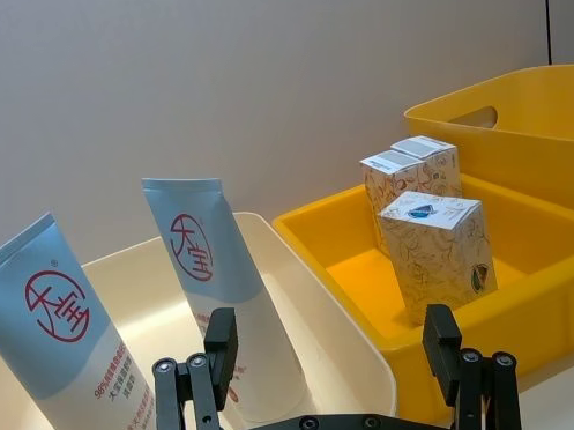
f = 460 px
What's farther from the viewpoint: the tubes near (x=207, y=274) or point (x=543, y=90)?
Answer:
point (x=543, y=90)
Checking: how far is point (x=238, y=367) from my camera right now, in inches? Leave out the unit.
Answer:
9.9
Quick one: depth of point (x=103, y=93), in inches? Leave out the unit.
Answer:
16.6
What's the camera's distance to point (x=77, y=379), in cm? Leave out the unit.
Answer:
21.6
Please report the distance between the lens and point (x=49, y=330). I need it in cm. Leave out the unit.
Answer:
21.3
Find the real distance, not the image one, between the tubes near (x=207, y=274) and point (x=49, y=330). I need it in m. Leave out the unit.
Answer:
0.076
